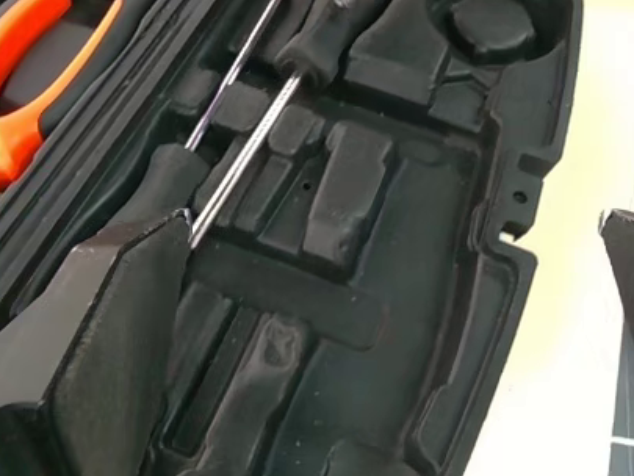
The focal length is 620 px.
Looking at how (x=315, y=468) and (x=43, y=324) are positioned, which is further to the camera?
(x=315, y=468)

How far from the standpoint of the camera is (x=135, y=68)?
21.9cm

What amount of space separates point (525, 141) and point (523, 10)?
0.239 ft

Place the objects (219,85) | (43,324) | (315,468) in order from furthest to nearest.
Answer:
(219,85) > (315,468) > (43,324)

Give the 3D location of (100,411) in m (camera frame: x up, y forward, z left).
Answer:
(-0.019, 0.070, 0.024)

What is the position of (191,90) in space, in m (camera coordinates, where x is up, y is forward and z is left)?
(0.053, 0.220, 0.044)

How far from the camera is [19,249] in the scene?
0.618 feet

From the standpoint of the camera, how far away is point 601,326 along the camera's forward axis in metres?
0.21

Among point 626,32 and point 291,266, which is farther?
point 626,32

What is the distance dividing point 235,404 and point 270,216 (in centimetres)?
6.2

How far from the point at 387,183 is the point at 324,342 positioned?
5.9cm

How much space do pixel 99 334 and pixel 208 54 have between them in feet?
0.59

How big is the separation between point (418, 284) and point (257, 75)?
100 mm

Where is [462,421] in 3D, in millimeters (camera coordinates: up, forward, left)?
(-49, 166, -39)

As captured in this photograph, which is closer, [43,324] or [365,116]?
[43,324]

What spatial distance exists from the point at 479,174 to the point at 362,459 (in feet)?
0.34

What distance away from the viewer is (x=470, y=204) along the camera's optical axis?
0.21 m

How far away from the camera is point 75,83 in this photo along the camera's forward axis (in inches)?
8.47

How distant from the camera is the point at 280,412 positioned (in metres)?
0.18

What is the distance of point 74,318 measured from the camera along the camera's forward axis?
0.224ft

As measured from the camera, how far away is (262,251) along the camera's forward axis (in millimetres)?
204

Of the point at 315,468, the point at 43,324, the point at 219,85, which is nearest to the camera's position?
the point at 43,324

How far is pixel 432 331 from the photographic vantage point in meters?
0.20
